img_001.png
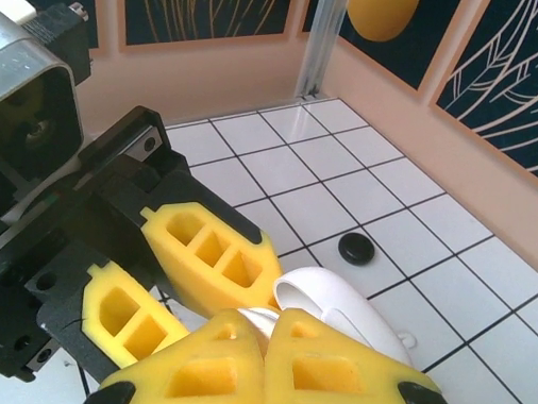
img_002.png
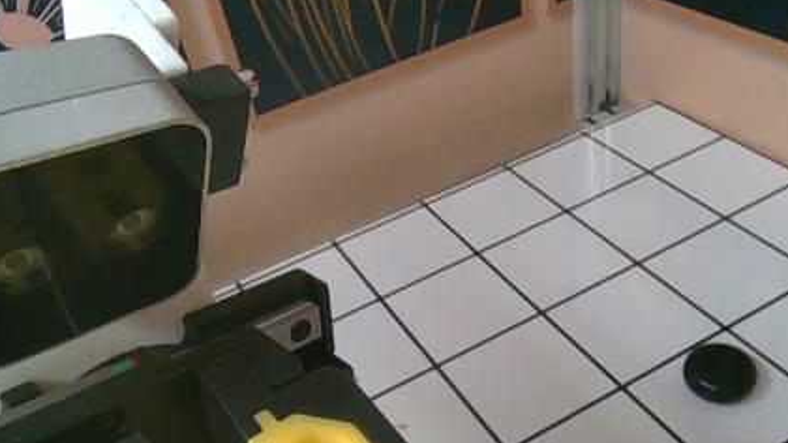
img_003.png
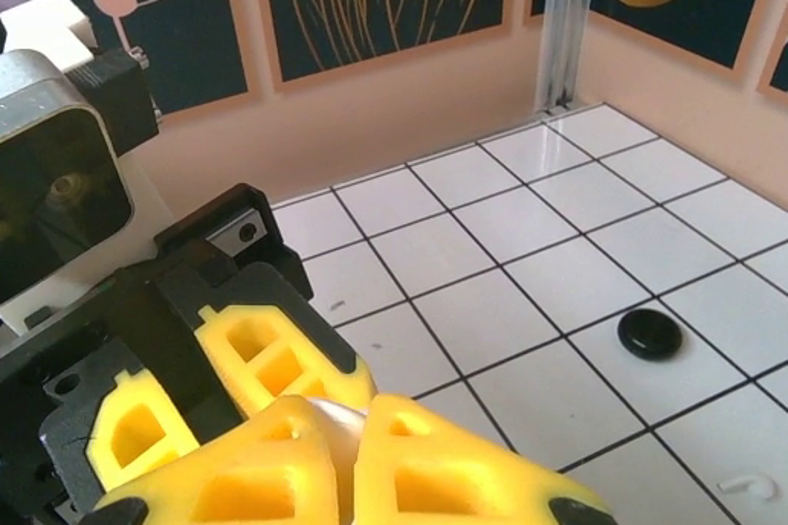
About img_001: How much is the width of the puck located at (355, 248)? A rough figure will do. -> Around 0.05 meters across.
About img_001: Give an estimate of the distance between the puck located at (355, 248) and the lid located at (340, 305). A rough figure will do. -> Straight line: 0.47 meters.
